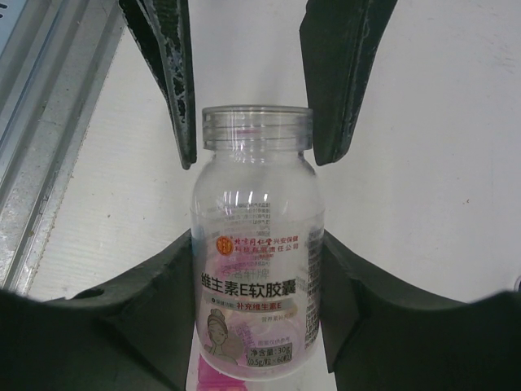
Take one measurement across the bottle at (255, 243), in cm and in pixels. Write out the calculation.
Real span ≈ 4.5 cm
Endpoints: (192, 243), (321, 243)
Span in the image = 321 - 192 = 129 px
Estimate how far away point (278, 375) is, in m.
0.11
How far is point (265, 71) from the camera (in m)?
0.34
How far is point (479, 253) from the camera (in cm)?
35.1
